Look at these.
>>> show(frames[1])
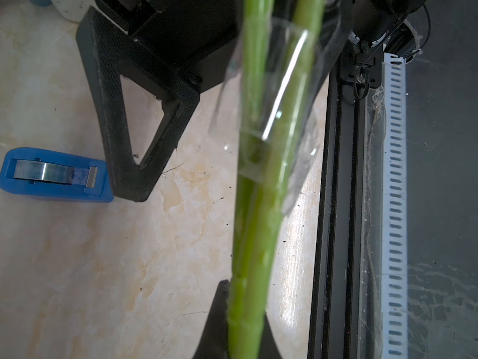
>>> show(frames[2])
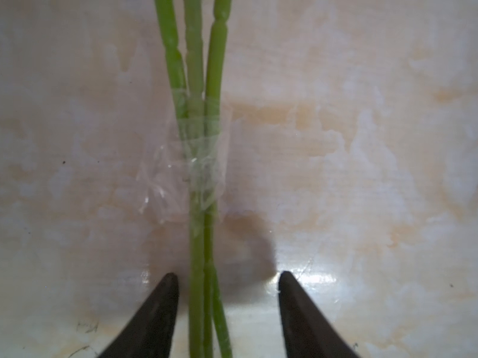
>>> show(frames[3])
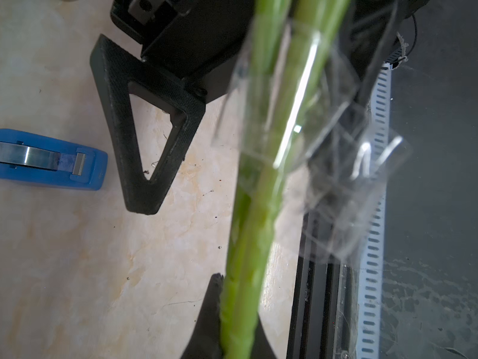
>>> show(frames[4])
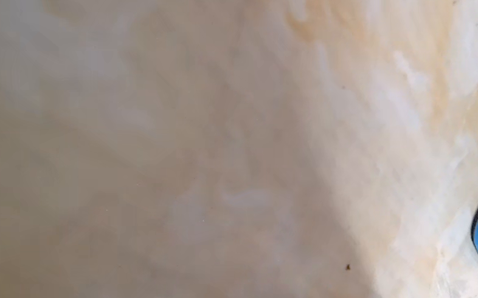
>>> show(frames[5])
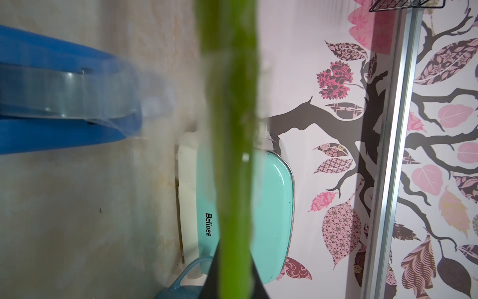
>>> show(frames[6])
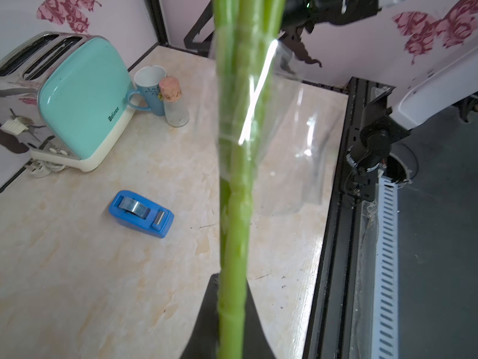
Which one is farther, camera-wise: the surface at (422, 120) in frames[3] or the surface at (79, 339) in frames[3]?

The surface at (422, 120) in frames[3]

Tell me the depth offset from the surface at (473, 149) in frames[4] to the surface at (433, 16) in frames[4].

-20 mm

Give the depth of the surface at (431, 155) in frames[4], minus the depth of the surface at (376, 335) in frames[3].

-223 mm

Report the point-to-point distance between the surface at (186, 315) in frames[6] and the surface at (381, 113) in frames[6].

491 mm

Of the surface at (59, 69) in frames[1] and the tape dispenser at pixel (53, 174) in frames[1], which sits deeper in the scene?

The surface at (59, 69) in frames[1]

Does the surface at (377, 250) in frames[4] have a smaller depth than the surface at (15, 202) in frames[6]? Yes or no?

Yes

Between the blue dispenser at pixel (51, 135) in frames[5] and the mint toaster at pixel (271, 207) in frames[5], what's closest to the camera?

The blue dispenser

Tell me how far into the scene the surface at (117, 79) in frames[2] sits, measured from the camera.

79 mm

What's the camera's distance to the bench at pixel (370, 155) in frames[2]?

106 mm

